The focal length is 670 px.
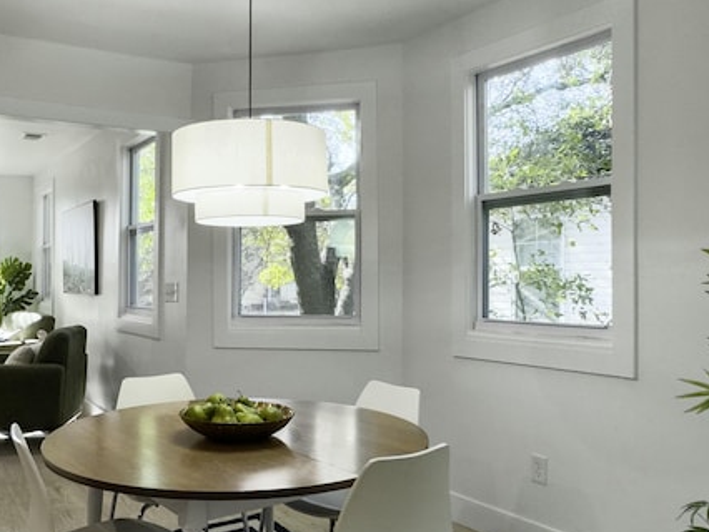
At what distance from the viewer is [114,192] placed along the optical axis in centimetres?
508

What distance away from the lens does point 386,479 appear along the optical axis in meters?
1.52

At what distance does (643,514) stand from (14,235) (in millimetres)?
7294

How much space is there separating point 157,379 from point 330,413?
0.85m

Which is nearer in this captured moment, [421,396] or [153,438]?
[153,438]

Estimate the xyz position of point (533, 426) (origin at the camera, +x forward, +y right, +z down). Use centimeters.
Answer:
(296, 77, 70)

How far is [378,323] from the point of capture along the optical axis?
358 cm

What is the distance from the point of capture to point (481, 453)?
3.18 metres

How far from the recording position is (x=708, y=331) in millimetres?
2378

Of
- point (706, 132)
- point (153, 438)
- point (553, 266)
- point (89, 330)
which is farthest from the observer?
point (89, 330)

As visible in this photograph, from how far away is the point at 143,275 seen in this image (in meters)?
4.69

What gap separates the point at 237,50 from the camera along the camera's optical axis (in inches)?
144

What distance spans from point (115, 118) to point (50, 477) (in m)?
2.15

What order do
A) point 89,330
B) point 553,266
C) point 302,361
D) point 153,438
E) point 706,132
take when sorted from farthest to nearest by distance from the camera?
point 89,330, point 302,361, point 553,266, point 706,132, point 153,438

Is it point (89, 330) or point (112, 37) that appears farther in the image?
point (89, 330)

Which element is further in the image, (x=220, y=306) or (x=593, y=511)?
(x=220, y=306)

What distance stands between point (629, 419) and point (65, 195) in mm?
5512

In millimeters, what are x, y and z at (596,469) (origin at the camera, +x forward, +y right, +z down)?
(2716, 946, 806)

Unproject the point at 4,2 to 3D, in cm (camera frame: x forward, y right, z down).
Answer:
(290, -158, -119)

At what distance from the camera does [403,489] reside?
5.13 ft

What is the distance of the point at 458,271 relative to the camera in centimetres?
327

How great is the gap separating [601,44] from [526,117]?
1.39ft

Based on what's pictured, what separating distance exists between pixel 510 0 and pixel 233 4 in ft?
4.07
